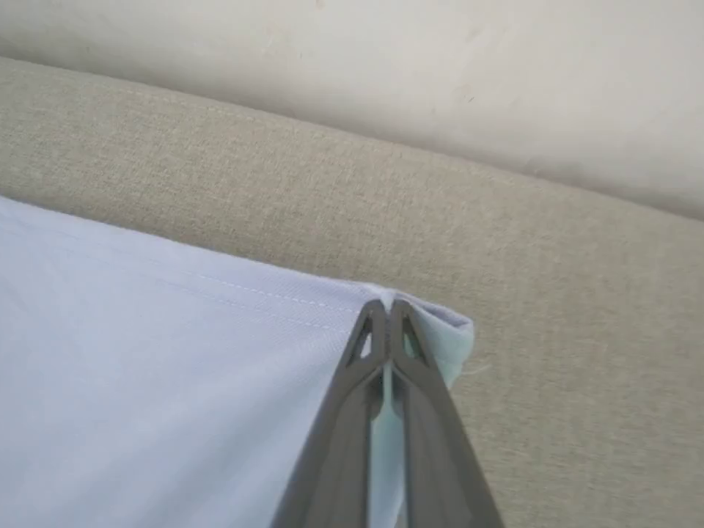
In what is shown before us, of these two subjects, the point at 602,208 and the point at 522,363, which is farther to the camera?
the point at 602,208

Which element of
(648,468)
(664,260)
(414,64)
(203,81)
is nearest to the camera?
(648,468)

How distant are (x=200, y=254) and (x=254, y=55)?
0.219 m

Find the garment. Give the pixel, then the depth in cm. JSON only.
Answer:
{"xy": [105, 352], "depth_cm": 19.5}

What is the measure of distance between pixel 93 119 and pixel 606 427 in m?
0.372

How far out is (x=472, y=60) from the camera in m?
0.266

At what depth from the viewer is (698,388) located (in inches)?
7.29

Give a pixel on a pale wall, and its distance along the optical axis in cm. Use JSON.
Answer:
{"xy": [507, 80], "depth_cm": 27.6}

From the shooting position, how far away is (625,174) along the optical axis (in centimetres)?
33.7

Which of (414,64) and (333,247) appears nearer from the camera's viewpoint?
(333,247)

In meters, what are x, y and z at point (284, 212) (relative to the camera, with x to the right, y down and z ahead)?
(-0.041, -0.032, 0.227)

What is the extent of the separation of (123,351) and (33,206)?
0.358 feet

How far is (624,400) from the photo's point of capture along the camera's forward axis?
0.184m

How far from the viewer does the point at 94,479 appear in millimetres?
173

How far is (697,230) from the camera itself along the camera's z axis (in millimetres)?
219

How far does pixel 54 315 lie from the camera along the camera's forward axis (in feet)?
0.666

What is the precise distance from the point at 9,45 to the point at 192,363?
18.81 inches

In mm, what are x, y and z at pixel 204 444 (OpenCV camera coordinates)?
(-69, 85, 176)

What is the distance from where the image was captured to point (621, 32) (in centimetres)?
20.7
